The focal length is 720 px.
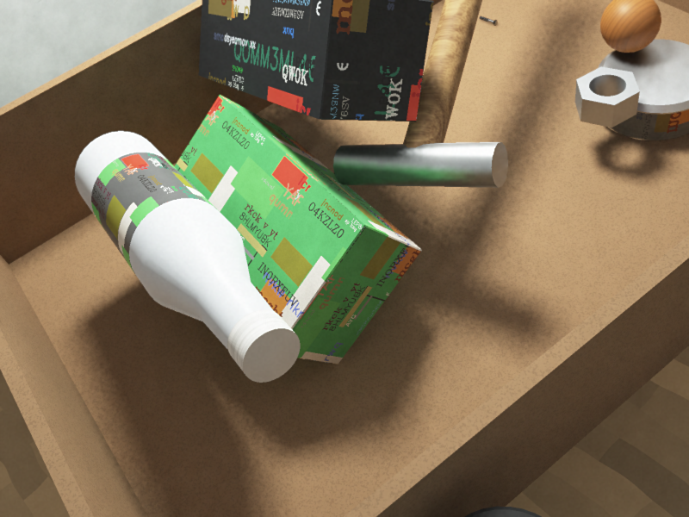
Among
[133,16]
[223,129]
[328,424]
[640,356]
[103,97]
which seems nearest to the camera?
[640,356]

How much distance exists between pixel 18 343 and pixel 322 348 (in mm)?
175

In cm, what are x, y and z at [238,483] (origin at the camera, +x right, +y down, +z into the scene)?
(-6.3, 13.5, 43.3)

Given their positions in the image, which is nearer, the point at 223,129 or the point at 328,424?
the point at 328,424

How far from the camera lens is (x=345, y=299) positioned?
1.418 feet

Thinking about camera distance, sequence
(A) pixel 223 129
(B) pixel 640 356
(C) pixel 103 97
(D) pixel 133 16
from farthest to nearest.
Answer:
(D) pixel 133 16 > (C) pixel 103 97 > (A) pixel 223 129 > (B) pixel 640 356

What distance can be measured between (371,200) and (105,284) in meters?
0.214

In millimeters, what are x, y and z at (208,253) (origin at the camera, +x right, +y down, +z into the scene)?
(-70, -2, 374)

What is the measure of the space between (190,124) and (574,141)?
1.025ft

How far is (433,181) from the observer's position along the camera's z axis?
1.452 ft

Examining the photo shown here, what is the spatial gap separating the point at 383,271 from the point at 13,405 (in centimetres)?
27.7

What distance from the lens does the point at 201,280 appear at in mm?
366

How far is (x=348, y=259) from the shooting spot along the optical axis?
16.16 inches

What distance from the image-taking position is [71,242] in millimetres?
585

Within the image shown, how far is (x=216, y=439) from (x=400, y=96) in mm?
242

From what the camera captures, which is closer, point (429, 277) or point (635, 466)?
point (635, 466)

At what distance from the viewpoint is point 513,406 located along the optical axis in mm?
312

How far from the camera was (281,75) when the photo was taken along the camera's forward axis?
1.485 feet

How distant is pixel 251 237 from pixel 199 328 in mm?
97

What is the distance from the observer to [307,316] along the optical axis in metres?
0.419

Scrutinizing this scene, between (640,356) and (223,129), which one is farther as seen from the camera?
(223,129)

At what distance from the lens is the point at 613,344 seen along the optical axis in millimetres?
346

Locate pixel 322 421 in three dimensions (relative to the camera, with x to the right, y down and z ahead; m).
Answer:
(-0.014, 0.102, 0.449)
